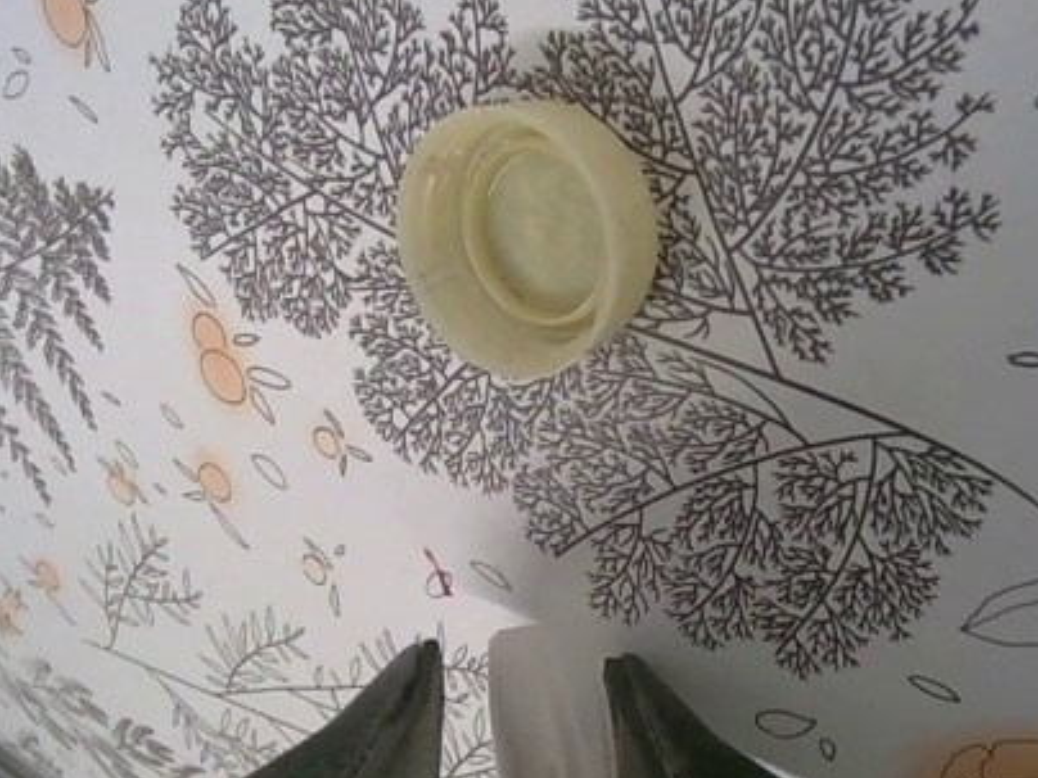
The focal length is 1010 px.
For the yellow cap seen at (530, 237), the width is 0.031 m.
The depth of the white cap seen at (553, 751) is 0.135 m.
